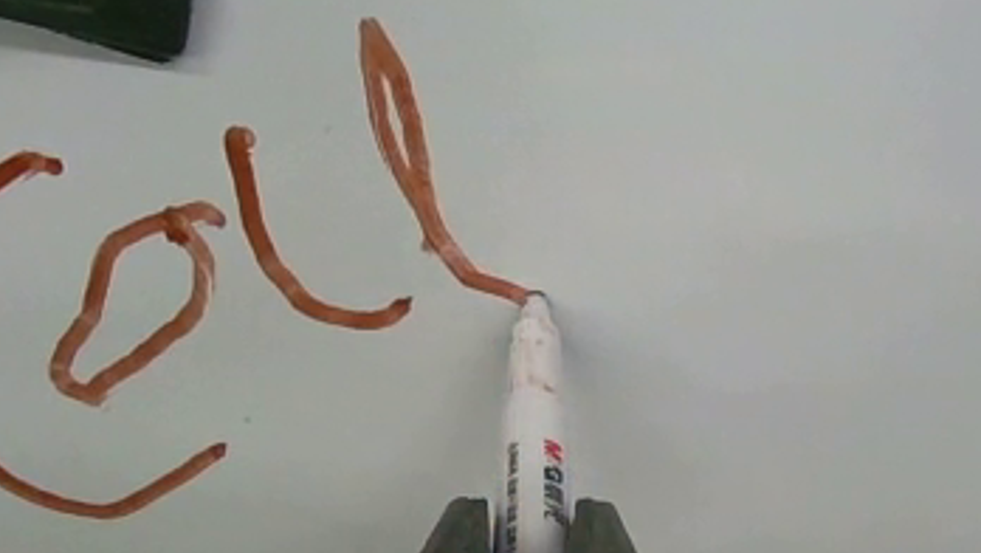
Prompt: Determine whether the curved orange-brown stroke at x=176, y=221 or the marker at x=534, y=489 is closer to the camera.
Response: marker

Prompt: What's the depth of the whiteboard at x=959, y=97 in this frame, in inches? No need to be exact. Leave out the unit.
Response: 7

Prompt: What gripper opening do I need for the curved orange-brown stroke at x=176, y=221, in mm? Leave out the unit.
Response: 18

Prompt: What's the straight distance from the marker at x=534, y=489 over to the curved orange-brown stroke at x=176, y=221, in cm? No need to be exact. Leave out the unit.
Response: 8

